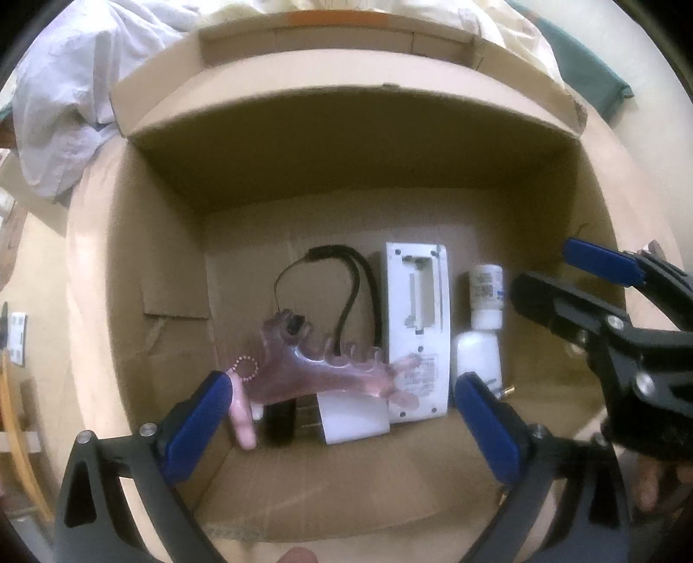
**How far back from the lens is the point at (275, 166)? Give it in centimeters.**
13.8

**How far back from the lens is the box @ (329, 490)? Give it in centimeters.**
10.6

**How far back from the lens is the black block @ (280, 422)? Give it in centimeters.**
15.5

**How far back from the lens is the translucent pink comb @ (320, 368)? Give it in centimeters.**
14.7

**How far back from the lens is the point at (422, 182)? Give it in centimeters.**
18.8

